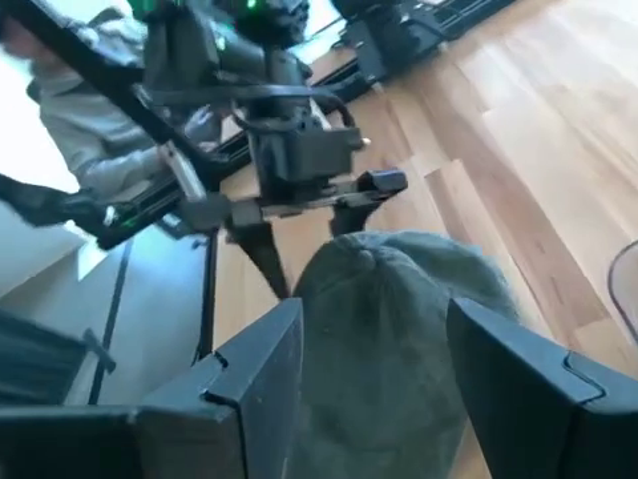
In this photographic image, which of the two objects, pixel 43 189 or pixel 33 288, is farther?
pixel 33 288

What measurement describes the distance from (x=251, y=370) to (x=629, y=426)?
0.050 metres

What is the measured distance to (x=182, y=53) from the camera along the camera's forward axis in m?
0.284

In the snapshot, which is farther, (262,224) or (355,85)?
(355,85)

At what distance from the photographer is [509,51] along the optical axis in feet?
1.746

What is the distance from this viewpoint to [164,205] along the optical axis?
79.8 centimetres

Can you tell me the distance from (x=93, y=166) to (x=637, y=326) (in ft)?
5.072

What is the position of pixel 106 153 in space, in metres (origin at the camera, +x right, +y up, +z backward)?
(-0.770, 0.312, -1.590)

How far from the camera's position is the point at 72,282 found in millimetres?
2826

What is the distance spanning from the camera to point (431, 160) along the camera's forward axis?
505 mm

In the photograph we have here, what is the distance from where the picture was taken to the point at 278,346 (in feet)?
0.252

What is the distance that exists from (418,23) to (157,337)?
1.827 m

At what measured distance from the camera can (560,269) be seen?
353 mm

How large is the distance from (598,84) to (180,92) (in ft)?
1.366

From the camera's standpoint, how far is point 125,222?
818 mm

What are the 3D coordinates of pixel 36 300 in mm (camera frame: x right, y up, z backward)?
(-1913, -411, -2974)

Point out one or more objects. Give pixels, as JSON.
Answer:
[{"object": "crown", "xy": [400, 319]}]
